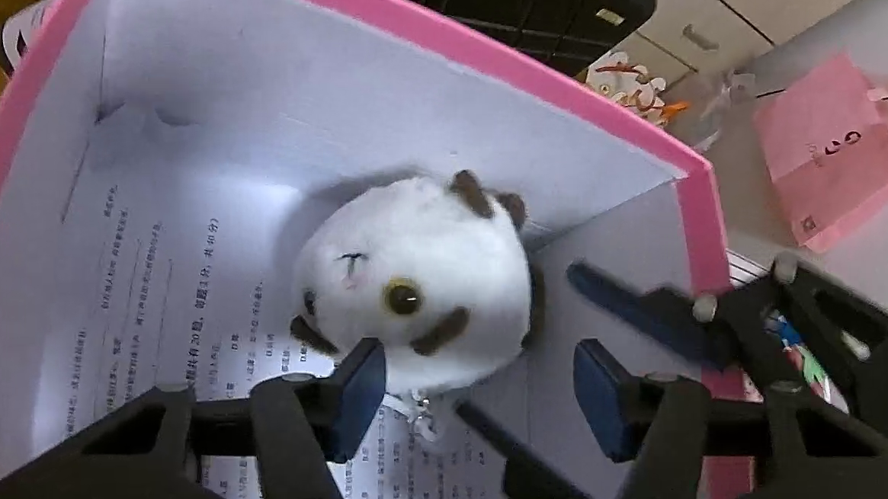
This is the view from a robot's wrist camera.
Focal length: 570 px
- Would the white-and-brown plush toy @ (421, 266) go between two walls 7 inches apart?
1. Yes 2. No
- 1
